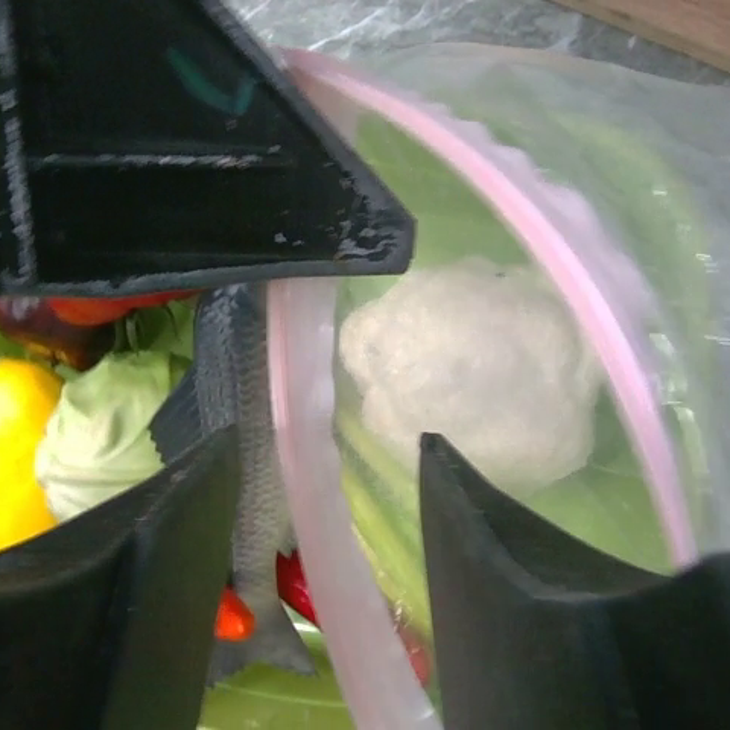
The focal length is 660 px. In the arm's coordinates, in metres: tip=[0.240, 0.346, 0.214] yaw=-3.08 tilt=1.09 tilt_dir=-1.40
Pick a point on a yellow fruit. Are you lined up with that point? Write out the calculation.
Yellow fruit: at (19, 387)
Where the gripper would land if lowered vertically: (425, 478)
Gap right in the picture ≈ -0.200 m
Gap up in the picture ≈ 0.044 m
Picture right, in the arm's axes = (cos(yaw), sin(yaw)) = (cos(-3.08), sin(-3.08)) = (-0.998, -0.062)
Picture up, in the arm's axes = (-sin(yaw), cos(yaw)) = (0.062, -0.998)
Move = gap right × picture right + gap up × picture up = -0.200 × (-0.998, -0.062) + 0.044 × (0.062, -0.998) = (0.202, -0.032) m
Goal = tip + move = (0.240, 0.346) + (0.202, -0.032) = (0.442, 0.314) m
Distance to move = √(0.202² + (-0.032)²) = 0.205 m
Lined up (within 0.02 m)? 0.205 ≥ 0.02, so no
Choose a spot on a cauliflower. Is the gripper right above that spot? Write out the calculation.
Cauliflower: at (470, 364)
Where the gripper would land if lowered vertically: (425, 478)
Gap right in the picture ≈ 0.029 m
Gap up in the picture ≈ 0.040 m
Picture right, in the arm's axes = (cos(yaw), sin(yaw)) = (cos(-3.08), sin(-3.08)) = (-0.998, -0.062)
Picture up, in the arm's axes = (-sin(yaw), cos(yaw)) = (0.062, -0.998)
Move = gap right × picture right + gap up × picture up = 0.029 × (-0.998, -0.062) + 0.040 × (0.062, -0.998) = (-0.026, -0.042) m
Goal = tip + move = (0.240, 0.346) + (-0.026, -0.042) = (0.214, 0.304) m
Distance to move = √((-0.026)² + (-0.042)²) = 0.049 m
Lined up (within 0.02 m)? 0.049 ≥ 0.02, so no
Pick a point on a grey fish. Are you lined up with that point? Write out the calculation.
Grey fish: at (233, 399)
Where the gripper would land if lowered vertically: (425, 478)
Gap right in the picture ≈ -0.070 m
Gap up in the picture ≈ 0.029 m
Picture right, in the arm's axes = (cos(yaw), sin(yaw)) = (cos(-3.08), sin(-3.08)) = (-0.998, -0.062)
Picture up, in the arm's axes = (-sin(yaw), cos(yaw)) = (0.062, -0.998)
Move = gap right × picture right + gap up × picture up = -0.070 × (-0.998, -0.062) + 0.029 × (0.062, -0.998) = (0.072, -0.025) m
Goal = tip + move = (0.240, 0.346) + (0.072, -0.025) = (0.312, 0.321) m
Distance to move = √(0.072² + (-0.025)²) = 0.076 m
Lined up (within 0.02 m)? 0.076 ≥ 0.02, so no
